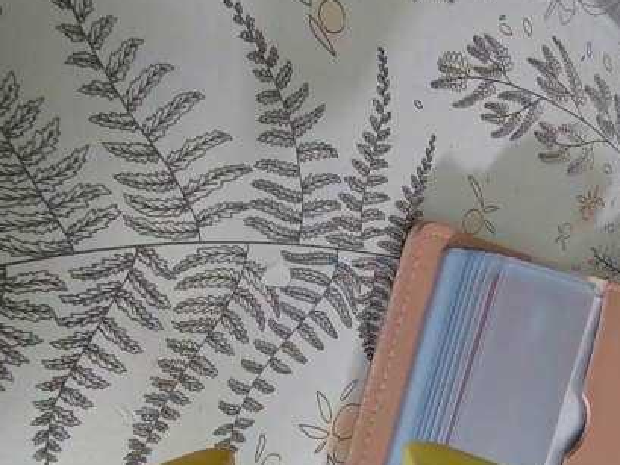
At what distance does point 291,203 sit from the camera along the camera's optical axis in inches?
5.21

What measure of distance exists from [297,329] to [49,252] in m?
0.059

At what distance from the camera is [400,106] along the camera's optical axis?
0.484 feet

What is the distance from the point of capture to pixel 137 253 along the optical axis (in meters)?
0.113

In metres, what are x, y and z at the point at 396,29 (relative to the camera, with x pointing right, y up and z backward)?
(0.021, 0.048, -0.143)

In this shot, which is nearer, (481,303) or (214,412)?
(214,412)

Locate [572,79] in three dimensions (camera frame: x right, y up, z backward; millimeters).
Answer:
(84, 49, -191)

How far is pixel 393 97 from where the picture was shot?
0.478 feet

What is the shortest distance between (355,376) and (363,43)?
8.3cm

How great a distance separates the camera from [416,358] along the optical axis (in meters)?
0.155

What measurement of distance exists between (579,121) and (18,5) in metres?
0.170

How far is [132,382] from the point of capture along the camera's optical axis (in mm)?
116

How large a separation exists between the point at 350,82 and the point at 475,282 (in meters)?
0.062

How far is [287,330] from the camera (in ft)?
0.450

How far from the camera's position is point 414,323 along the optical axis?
0.503ft

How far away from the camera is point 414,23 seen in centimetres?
14.6

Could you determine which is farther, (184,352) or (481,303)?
(481,303)

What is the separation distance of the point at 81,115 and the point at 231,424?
0.241 feet

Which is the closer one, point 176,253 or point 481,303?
point 176,253

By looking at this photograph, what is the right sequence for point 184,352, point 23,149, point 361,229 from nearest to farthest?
point 23,149
point 184,352
point 361,229

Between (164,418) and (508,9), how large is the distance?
0.457 feet

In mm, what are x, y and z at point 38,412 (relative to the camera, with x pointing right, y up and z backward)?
(-49, -33, -106)

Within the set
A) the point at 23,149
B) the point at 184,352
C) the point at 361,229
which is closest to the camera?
the point at 23,149
